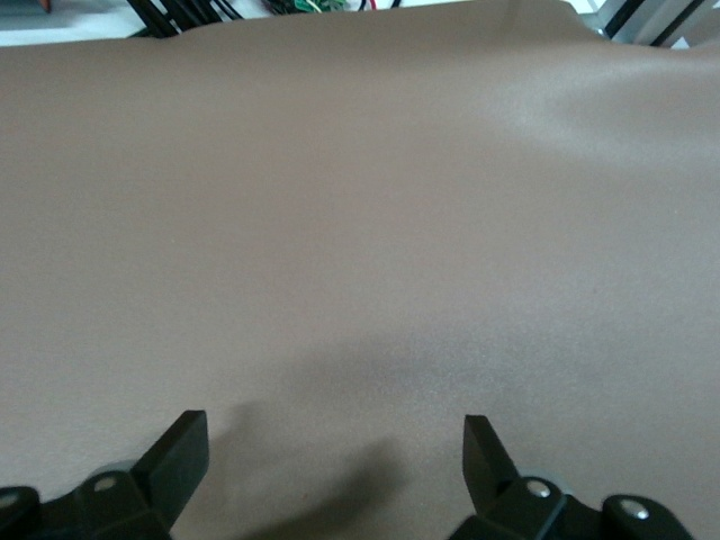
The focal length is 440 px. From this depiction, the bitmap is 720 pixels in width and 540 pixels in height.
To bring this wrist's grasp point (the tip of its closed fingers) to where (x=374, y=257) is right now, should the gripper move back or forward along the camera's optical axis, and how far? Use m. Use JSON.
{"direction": "forward", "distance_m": 0.036}

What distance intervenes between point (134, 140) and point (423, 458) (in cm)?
19.1

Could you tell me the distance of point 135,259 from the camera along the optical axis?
18.1 cm

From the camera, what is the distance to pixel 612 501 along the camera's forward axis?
100 mm

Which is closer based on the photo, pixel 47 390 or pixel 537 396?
pixel 47 390

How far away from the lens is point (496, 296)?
204mm

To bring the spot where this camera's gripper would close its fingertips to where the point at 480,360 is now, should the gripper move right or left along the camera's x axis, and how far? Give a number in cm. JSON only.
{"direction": "right", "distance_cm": 6.2}

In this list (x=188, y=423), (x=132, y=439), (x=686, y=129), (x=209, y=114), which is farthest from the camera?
(x=686, y=129)

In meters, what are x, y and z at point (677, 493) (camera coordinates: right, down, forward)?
(0.136, 0.094, 0.187)

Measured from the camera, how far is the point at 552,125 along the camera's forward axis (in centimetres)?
25.0

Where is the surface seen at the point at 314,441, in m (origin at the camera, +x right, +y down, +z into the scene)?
(-0.019, 0.065, 0.169)

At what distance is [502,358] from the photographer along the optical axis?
0.637 ft

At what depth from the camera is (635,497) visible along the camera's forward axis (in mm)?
98

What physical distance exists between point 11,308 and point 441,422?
17.5 cm

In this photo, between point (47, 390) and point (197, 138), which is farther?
point (197, 138)

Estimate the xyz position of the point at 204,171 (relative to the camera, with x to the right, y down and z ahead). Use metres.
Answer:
(-0.074, -0.048, 0.202)

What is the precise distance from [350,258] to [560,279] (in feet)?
0.344

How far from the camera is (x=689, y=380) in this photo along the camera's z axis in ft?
0.679

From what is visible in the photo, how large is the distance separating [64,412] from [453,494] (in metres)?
0.150

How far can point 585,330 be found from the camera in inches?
8.13

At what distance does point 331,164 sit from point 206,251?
2.89 inches

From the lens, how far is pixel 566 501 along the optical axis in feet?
0.334

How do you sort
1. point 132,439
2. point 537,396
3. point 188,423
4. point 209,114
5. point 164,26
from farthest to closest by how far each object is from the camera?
point 164,26
point 209,114
point 537,396
point 132,439
point 188,423

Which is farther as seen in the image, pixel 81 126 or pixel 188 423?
pixel 81 126

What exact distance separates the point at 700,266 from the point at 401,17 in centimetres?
22.1

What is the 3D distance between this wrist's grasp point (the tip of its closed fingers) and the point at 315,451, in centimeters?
1.1

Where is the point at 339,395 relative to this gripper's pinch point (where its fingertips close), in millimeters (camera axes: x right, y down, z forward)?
(1, -14, 12)
